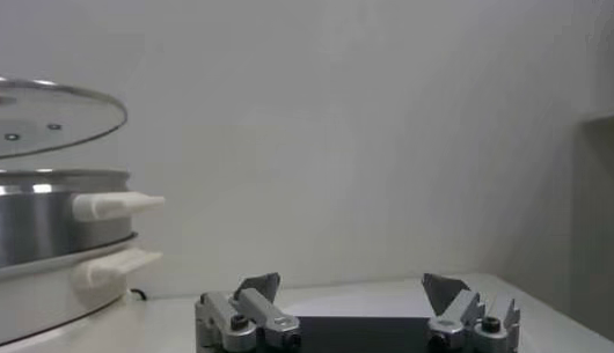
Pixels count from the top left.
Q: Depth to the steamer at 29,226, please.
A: 31.4 cm
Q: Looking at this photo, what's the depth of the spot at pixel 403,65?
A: 69.1 cm
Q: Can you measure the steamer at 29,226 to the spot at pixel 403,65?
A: 59.9 cm
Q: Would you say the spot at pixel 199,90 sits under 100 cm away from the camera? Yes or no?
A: yes
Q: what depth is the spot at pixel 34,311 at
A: 31.7 cm
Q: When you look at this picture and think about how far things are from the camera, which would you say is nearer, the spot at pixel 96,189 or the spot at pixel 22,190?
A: the spot at pixel 22,190
